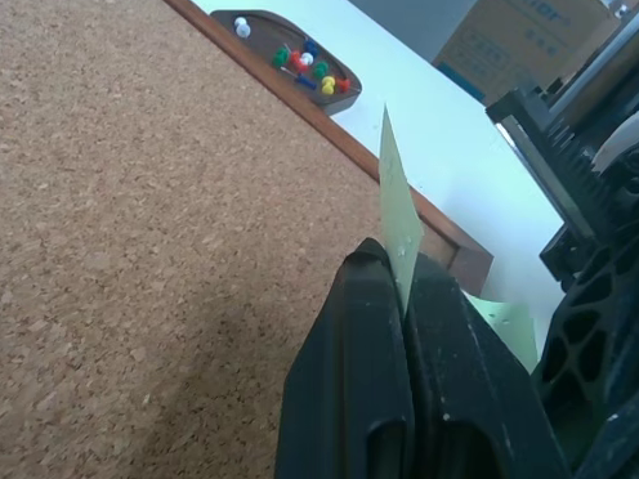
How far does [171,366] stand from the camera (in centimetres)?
12.2

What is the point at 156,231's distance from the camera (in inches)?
5.81

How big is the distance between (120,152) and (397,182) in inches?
3.98

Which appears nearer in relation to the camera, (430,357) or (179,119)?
(430,357)

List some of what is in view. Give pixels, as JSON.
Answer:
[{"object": "green note", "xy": [397, 196]}]

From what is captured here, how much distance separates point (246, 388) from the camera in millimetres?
128

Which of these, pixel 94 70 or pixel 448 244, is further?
pixel 448 244

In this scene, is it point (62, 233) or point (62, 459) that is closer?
point (62, 459)

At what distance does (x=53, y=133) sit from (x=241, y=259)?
0.067m

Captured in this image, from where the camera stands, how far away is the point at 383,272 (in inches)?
3.07

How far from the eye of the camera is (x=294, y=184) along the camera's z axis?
0.203m

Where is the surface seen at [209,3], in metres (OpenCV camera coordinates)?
(-0.074, -0.160, 0.337)

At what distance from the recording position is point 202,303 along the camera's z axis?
0.456ft

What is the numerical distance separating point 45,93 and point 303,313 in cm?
10.8

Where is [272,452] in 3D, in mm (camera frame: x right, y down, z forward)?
(-11, 50, 120)

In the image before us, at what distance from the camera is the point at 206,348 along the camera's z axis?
0.130 m

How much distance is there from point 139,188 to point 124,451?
0.079 meters

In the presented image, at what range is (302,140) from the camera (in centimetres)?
23.3
